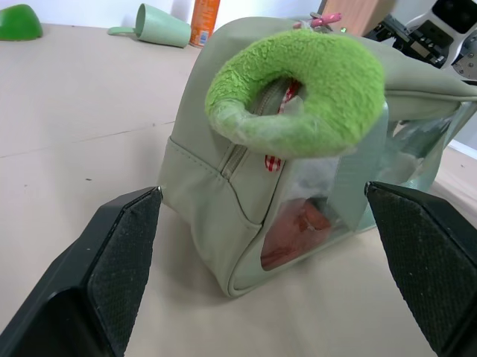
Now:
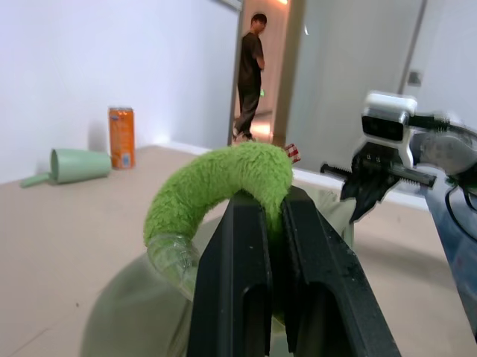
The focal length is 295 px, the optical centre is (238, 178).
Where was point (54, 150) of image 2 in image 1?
[142, 4]
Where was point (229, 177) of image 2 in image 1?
moved
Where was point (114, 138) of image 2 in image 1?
[198, 12]
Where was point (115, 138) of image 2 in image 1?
[198, 12]
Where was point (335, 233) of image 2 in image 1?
on the gripper
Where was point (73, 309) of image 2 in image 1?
[150, 127]
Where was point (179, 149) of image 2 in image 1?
hidden
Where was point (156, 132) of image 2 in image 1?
hidden
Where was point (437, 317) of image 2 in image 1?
hidden
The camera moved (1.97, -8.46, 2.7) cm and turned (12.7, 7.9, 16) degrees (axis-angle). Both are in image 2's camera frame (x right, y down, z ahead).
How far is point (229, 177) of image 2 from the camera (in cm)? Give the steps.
Same point in image 1: it moved, so can't triangulate
Estimated depth ~ 9.1 cm
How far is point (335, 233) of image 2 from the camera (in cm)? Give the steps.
Same point in image 1: it moves with the camera, so can't triangulate
Estimated depth ~ 6.7 cm
